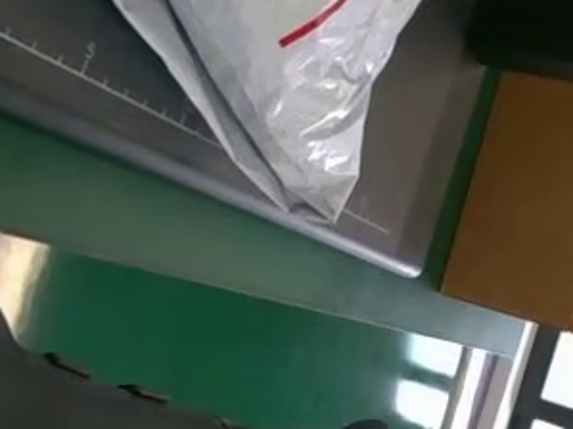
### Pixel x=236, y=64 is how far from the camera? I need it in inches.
about 11.7 in

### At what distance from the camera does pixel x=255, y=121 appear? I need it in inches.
about 12.4 in

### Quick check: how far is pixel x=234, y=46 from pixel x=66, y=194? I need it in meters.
about 0.093 m

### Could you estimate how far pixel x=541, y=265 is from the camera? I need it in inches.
about 23.5 in

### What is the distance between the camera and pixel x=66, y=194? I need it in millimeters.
about 338 mm

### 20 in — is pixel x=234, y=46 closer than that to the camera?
yes

